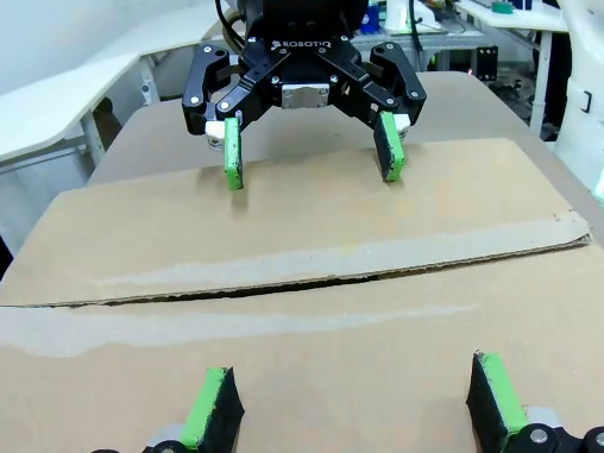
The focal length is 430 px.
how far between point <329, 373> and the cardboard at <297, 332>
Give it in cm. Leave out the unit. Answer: 2.7
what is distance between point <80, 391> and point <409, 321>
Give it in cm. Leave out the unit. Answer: 14.7
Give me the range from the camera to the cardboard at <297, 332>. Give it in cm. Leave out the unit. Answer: 18.1
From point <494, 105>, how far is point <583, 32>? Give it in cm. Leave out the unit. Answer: 19.7
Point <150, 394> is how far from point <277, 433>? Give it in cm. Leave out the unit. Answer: 5.6
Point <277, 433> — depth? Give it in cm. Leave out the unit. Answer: 14.1
